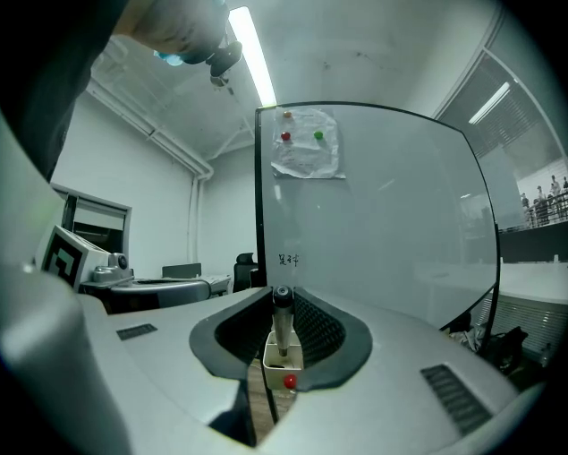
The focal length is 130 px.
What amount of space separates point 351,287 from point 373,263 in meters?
0.082

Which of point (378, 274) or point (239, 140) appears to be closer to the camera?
point (378, 274)

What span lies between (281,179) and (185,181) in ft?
8.879

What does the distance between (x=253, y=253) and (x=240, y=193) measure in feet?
3.810

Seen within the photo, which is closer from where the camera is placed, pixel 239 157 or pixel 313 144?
pixel 313 144

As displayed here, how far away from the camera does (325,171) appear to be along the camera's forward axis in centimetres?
34.2

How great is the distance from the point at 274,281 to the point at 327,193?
0.262 meters

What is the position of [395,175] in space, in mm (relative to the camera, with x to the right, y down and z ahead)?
(339, -157, 325)

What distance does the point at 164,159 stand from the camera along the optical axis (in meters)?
1.658

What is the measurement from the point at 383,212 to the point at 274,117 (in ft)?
1.502

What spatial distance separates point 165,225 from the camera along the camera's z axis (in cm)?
175.8

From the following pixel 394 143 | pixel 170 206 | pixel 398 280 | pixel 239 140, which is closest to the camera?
pixel 398 280

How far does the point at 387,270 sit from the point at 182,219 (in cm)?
278.0

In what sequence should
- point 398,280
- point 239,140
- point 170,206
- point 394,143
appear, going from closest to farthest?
1. point 398,280
2. point 394,143
3. point 170,206
4. point 239,140

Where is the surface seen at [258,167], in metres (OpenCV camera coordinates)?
(-0.072, -0.174, 0.367)

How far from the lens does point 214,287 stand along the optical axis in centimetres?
178.4

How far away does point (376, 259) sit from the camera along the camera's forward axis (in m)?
0.307

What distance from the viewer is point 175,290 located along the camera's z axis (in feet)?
0.333

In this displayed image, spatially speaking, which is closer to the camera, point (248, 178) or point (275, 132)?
point (275, 132)

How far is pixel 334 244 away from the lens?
32.2cm

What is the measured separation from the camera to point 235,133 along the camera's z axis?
211.7cm

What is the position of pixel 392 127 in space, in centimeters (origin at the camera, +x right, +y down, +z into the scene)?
(39.6, -36.2, 34.3)

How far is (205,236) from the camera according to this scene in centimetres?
236.2
